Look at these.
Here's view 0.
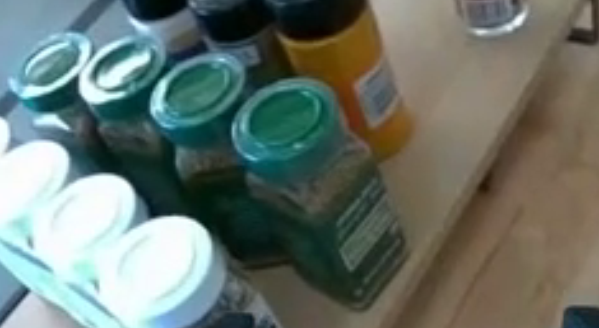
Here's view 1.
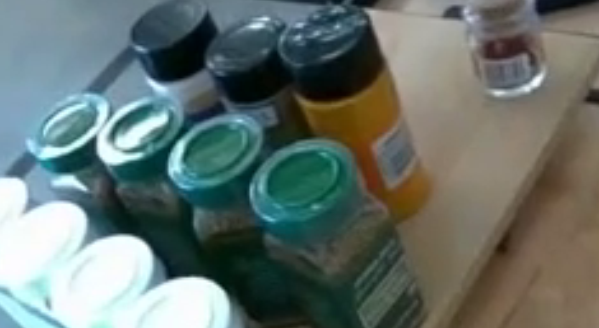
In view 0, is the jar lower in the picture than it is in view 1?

no

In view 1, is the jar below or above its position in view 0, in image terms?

below

